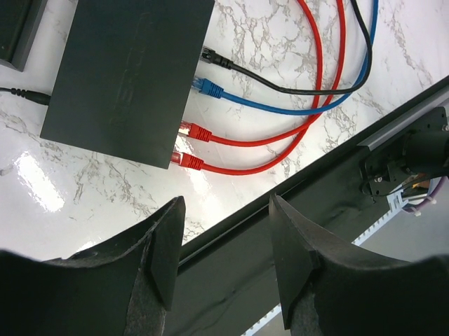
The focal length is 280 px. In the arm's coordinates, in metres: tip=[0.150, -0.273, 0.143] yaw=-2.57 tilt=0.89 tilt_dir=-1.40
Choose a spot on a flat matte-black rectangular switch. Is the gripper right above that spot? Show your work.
Flat matte-black rectangular switch: at (126, 69)
Spot straight below the gripper: (167, 178)
Offset right in the image: about -0.038 m
Offset up in the image: about 0.093 m
Image right, in the arm's axes = (cos(yaw), sin(yaw)) = (cos(-2.57), sin(-2.57)) = (-0.841, -0.541)
Image up, in the arm's axes = (-sin(yaw), cos(yaw)) = (0.541, -0.841)
Move = offset right * image right + offset up * image up = -0.038 * (-0.841, -0.541) + 0.093 * (0.541, -0.841) = (0.082, -0.058) m
Goal = tip + move = (0.150, -0.273) + (0.082, -0.058) = (0.232, -0.331) m
Length of the move = sqrt(0.082^2 + (-0.058)^2) = 0.100 m
Lined up (within 0.02 m)? 0.100 >= 0.02, so no
